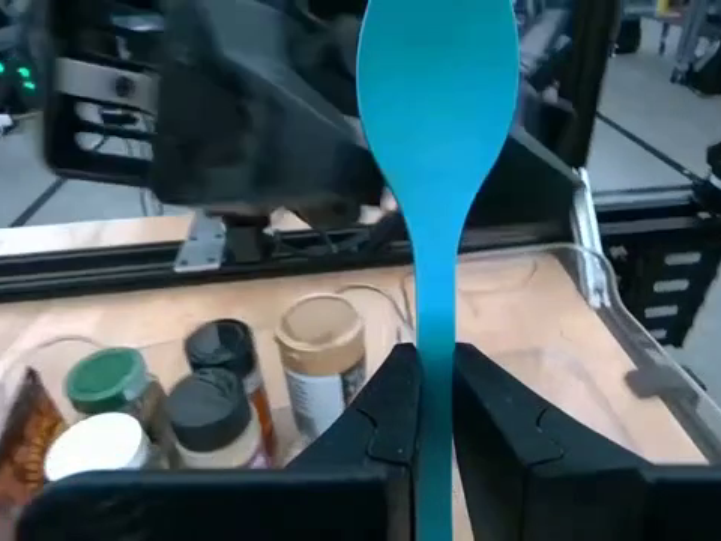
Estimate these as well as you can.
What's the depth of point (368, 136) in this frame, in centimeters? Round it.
9
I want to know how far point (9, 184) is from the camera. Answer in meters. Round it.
2.95
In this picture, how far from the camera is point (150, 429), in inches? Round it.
12
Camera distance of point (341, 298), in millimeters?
334
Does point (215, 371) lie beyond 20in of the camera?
No
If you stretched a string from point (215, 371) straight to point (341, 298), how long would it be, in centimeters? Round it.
9
